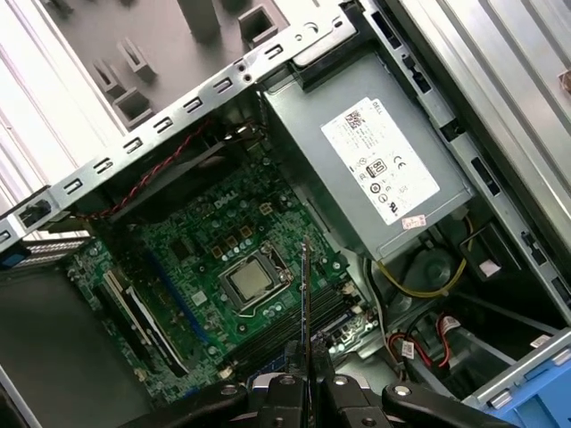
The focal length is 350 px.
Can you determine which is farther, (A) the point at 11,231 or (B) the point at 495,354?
(B) the point at 495,354

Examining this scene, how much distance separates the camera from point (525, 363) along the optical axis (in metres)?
0.223

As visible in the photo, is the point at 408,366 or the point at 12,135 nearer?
the point at 408,366

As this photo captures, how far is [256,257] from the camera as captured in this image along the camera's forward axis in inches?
14.33

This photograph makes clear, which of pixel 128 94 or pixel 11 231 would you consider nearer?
pixel 11 231

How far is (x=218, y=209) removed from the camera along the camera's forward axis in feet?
1.216

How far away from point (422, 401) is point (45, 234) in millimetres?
300

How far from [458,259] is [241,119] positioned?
27.3 centimetres

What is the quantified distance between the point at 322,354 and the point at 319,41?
7.16 inches

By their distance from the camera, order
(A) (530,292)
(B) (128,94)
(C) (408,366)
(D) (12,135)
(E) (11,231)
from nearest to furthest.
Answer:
(E) (11,231)
(A) (530,292)
(C) (408,366)
(B) (128,94)
(D) (12,135)

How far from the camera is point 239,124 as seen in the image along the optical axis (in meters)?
0.288

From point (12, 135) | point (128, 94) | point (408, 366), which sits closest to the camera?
point (408, 366)

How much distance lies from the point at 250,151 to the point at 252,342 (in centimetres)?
19.7

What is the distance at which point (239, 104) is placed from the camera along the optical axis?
0.789 feet

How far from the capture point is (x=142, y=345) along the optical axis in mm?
363

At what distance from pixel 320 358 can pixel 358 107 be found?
0.529 feet

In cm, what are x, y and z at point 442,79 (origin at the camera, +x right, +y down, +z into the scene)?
(9.8, -8.6, 21.7)

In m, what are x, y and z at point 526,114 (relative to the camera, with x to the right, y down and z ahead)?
(0.271, -0.116, 0.392)

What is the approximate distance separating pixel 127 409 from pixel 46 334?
0.101 metres

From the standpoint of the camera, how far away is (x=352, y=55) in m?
0.229

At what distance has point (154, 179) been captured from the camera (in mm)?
227

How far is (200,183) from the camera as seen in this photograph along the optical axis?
295mm

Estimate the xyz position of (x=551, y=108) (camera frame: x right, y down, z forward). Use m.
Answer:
(0.299, -0.123, 0.392)
